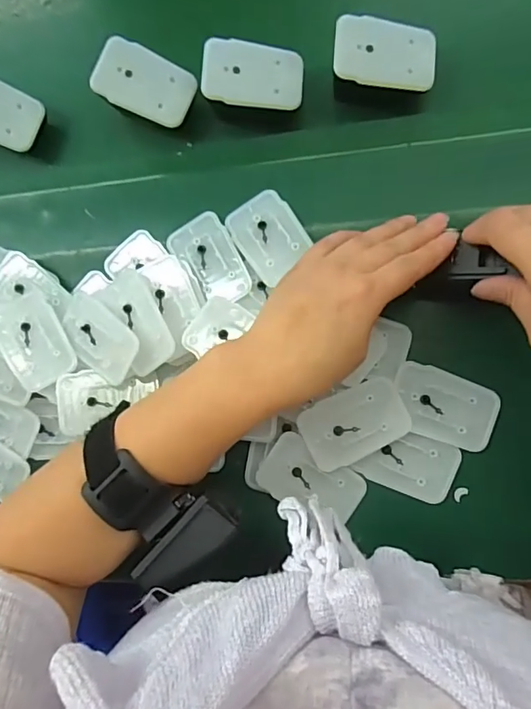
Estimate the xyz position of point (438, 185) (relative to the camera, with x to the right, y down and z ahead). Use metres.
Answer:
(0.254, -0.248, 0.734)

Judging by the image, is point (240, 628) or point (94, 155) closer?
point (240, 628)

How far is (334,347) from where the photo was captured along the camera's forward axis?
0.271m

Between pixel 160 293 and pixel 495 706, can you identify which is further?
pixel 160 293

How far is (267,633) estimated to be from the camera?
7.34 inches

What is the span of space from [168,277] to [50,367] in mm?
107

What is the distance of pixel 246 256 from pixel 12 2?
29.1 centimetres

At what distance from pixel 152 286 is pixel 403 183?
1.745 ft

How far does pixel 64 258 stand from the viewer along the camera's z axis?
37.9cm

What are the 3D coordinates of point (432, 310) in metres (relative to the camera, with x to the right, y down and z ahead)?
(0.126, -0.033, 0.376)

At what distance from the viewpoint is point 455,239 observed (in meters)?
0.310

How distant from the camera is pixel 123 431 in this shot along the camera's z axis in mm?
279

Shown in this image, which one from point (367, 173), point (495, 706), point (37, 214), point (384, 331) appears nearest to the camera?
point (495, 706)

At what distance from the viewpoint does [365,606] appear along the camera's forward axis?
0.194m

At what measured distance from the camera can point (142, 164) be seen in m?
0.386

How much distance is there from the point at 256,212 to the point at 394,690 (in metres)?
0.287

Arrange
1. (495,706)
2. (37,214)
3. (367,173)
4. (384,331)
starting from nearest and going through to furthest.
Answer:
(495,706) → (384,331) → (37,214) → (367,173)

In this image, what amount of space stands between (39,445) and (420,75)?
1.222 feet

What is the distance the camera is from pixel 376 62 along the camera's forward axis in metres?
0.324

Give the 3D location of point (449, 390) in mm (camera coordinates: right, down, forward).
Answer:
(124, 24, 335)

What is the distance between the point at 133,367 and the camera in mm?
349

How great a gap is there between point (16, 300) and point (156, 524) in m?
0.200

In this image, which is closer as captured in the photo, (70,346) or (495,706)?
(495,706)
